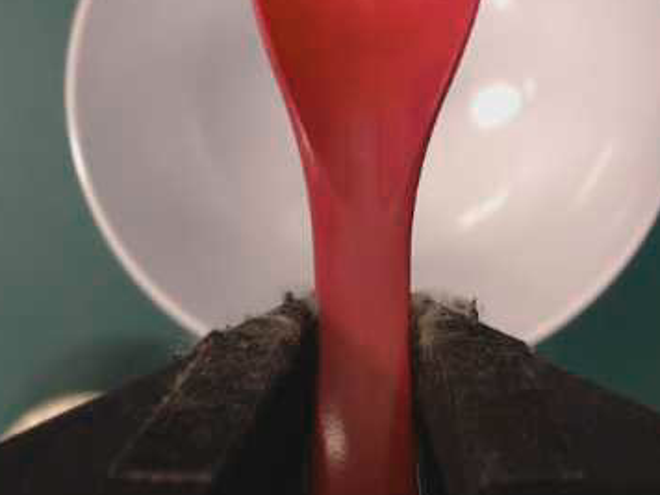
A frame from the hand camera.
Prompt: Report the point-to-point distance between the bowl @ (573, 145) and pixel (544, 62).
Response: 2.9 centimeters.

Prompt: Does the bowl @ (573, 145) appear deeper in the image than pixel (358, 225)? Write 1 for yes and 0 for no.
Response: 1

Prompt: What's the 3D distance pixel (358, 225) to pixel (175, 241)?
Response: 15.9 centimeters.

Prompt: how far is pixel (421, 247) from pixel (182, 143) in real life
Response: 7.3 centimeters.

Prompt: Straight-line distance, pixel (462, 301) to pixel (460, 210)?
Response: 3.7 centimeters.

